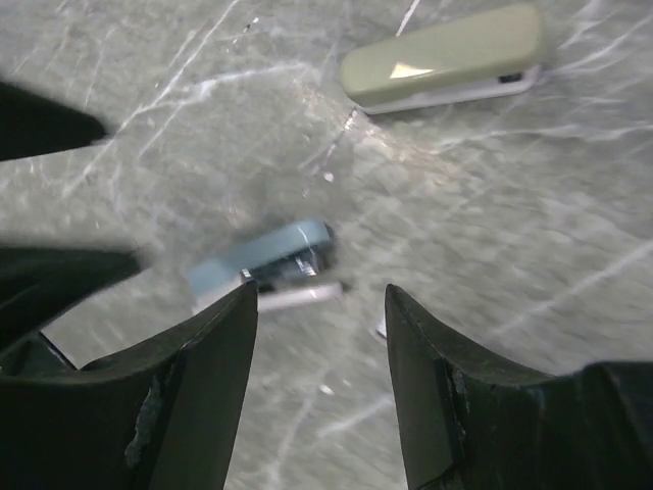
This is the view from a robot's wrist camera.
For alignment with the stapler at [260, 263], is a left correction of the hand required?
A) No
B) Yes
B
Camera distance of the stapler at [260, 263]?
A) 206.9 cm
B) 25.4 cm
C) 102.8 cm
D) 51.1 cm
B
